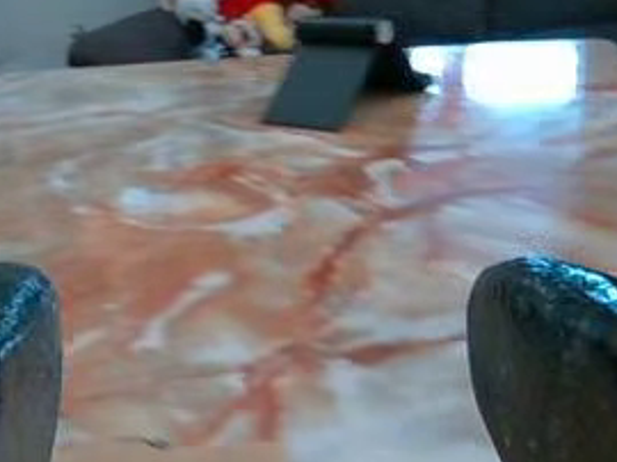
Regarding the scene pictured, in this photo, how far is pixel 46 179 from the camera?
1.987 ft

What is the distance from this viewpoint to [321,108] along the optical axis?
0.663 metres

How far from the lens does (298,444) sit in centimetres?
30.9

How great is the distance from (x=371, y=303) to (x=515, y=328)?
0.312m

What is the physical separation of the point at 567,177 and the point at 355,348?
21.9 centimetres

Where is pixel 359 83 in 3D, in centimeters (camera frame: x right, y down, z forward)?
(3.2, -10.0, 66.3)

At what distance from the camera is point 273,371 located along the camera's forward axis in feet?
1.164

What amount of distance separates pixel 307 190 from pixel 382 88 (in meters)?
0.208

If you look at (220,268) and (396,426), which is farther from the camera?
(220,268)

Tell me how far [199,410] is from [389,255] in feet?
0.501

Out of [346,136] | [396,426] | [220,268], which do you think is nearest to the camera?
[396,426]

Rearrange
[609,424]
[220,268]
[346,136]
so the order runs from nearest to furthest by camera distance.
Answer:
[609,424], [220,268], [346,136]

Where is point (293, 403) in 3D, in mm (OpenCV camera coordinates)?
(-5, 61, 332)

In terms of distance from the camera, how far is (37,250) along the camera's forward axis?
0.489 m

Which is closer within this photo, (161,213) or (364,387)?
(364,387)

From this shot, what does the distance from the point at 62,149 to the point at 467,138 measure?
280 millimetres

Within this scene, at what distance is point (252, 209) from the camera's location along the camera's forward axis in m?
0.520

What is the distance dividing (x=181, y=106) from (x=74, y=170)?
15.3 cm

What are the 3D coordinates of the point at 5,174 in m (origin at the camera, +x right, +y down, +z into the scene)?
(-0.208, -0.040, 0.621)

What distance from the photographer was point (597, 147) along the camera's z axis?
579mm

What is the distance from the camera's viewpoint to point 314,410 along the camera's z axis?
12.92 inches

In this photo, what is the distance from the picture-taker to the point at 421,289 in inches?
16.35
